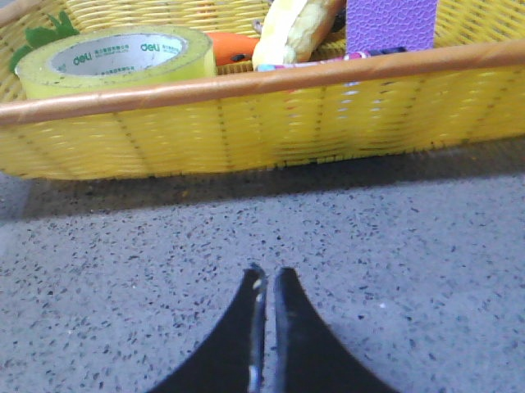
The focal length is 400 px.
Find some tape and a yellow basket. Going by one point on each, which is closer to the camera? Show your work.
Tape: at (111, 57), depth ≈ 27.9 cm
Yellow basket: at (454, 93), depth ≈ 17.9 cm
Compare the depths: 17.9 < 27.9
Closer to the camera: yellow basket
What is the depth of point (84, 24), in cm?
39.1
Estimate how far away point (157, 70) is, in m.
0.212
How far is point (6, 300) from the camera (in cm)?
17.1
